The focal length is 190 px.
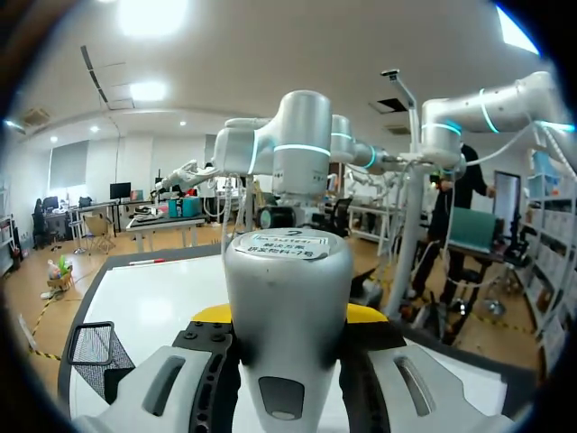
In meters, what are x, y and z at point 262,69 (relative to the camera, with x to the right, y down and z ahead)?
(-0.419, -2.114, 1.981)

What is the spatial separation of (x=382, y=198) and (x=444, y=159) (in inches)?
118.04

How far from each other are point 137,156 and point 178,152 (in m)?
1.155

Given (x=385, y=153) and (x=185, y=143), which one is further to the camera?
(x=185, y=143)

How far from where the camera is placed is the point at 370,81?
2.002 m

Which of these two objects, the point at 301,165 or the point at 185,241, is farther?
the point at 185,241

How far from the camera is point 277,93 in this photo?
2.715 meters

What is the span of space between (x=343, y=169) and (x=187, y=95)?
16.137 ft

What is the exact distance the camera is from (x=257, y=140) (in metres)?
0.359

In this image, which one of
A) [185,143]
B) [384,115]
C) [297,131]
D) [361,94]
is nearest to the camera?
[297,131]

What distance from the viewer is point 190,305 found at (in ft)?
1.174

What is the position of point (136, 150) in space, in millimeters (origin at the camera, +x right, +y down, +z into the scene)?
(-3902, -1823, 3297)

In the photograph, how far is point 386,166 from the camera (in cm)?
85.5

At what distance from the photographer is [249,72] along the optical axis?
6.670 ft

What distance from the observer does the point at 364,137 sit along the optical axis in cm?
463.2

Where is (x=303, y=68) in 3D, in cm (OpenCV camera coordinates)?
(13.5, -206.7, 192.2)

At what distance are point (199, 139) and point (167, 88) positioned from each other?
2.485 m

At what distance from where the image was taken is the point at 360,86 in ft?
7.176

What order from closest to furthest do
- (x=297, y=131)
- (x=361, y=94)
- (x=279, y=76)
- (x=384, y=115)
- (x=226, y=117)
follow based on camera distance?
(x=297, y=131) < (x=279, y=76) < (x=361, y=94) < (x=384, y=115) < (x=226, y=117)

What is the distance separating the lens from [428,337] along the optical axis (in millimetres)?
256

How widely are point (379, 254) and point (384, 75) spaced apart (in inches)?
110.91

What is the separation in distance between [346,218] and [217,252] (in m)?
2.167

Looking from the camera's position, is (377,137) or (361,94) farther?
(377,137)
